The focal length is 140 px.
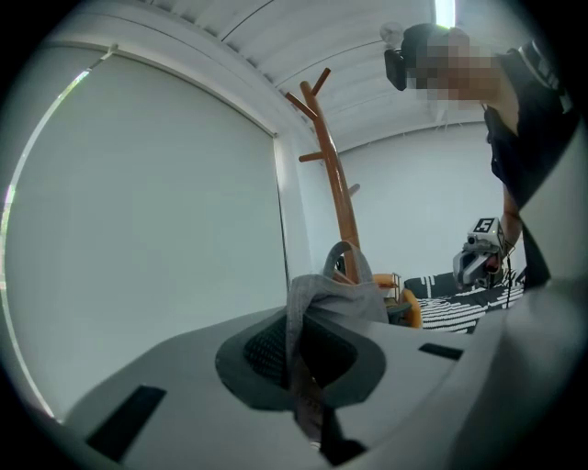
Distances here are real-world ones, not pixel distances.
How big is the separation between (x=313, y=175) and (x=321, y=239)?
2.827 feet

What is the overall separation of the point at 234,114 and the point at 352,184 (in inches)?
72.12

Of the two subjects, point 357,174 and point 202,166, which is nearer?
point 202,166

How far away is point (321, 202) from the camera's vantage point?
5.716 ft

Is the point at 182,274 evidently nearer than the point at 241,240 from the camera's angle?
Yes

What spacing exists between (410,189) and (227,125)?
230.4 cm

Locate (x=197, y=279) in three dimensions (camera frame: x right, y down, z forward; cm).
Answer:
(-50.9, 22.8, 62.3)

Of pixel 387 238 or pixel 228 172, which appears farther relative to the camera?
pixel 387 238

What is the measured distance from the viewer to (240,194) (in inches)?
38.21

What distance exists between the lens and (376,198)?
1.830 m

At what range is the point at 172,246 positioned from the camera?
0.545m

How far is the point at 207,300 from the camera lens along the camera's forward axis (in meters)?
0.643

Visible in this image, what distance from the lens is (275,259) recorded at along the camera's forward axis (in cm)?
119.0

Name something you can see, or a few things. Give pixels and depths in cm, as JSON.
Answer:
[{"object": "stand", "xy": [338, 198], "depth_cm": 24.8}]

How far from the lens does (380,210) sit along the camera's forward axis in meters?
1.797

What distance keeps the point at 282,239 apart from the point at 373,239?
1.359 meters

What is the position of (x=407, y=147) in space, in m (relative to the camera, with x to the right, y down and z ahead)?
(1.723, -1.358, 1.536)

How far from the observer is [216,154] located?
2.682ft
